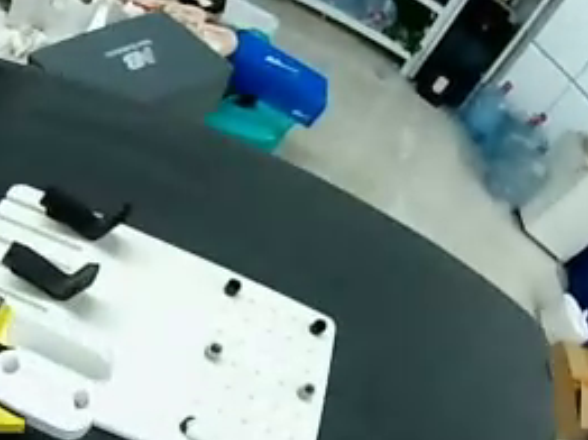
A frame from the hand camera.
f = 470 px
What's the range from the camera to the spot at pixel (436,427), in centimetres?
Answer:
41.2 cm.
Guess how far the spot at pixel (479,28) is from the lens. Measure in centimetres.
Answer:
282.6 cm.
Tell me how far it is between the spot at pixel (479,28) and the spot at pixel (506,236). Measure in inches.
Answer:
54.1 in.
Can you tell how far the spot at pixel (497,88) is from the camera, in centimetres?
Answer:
286.8 cm.
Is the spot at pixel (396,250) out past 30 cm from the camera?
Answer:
Yep.
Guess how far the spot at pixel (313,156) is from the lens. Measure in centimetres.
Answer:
199.2 cm.
